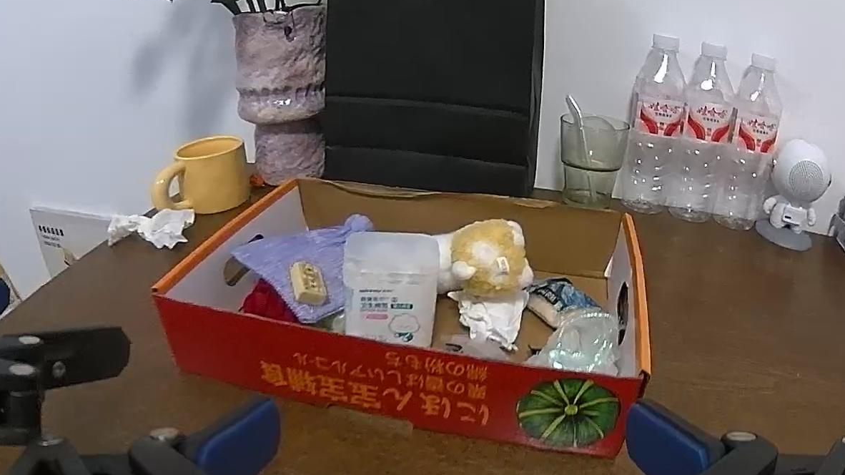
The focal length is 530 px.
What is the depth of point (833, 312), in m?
0.461
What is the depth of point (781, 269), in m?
0.537
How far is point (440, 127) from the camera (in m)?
0.599
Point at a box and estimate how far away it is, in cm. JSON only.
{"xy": [439, 391], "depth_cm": 30.9}
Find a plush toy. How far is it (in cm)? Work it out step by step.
Pixel: (482, 255)
Endpoints: (471, 224), (490, 298)
Size in the image = sqrt((490 - 471)**2 + (298 - 224)**2) = 76 px
Physical size ~ 5.7 cm
Depth = focal length * physical size / size in the image = 530 * 5.7 / 76 = 39.8 cm
